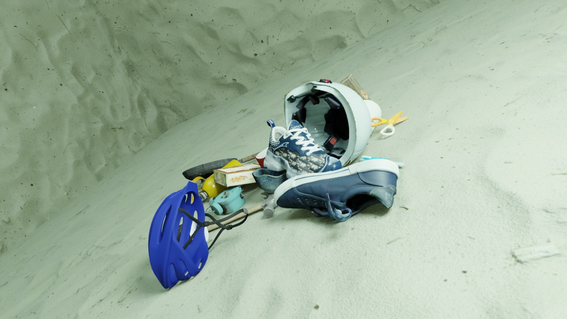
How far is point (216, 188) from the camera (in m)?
1.298
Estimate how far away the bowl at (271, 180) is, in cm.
107.0
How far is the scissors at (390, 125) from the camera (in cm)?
110.2
